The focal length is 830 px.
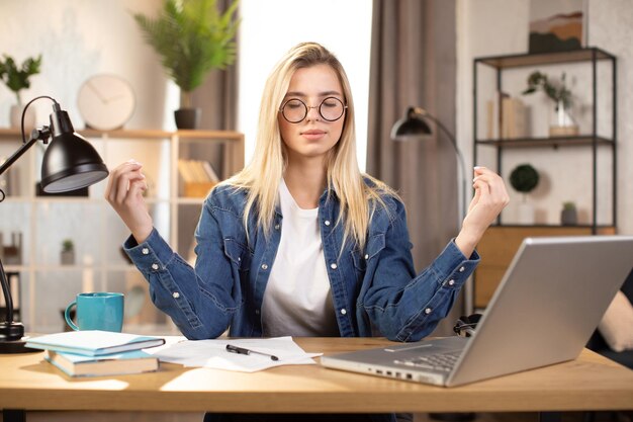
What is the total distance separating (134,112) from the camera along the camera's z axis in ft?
15.9

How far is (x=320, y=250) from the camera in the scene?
6.42ft

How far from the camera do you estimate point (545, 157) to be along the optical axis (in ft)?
15.4

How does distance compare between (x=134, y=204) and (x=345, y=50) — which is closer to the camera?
(x=134, y=204)

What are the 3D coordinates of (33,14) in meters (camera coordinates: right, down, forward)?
(-1.61, -1.12, 4.71)

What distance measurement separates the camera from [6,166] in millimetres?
1487

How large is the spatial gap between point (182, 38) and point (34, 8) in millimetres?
1002

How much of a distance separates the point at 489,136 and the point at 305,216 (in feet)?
9.29

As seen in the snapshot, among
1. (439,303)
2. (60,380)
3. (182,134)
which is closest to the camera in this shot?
(60,380)

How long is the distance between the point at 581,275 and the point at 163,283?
2.47 ft

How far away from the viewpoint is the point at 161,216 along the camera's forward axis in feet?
15.8

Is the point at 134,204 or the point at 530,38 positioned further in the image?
the point at 530,38

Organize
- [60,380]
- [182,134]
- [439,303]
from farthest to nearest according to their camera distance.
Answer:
1. [182,134]
2. [439,303]
3. [60,380]

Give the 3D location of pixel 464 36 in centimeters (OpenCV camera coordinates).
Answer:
(88, -104, 493)

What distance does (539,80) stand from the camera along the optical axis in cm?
461

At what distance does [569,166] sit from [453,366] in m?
3.63

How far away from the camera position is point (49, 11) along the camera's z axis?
473 centimetres

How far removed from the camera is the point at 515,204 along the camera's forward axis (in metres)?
4.80

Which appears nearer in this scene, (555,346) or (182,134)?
(555,346)

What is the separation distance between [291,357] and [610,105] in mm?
3592

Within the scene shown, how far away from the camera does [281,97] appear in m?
1.92

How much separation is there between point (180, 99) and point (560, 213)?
7.26 ft

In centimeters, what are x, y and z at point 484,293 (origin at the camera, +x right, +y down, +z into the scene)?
(91, 45, 446)
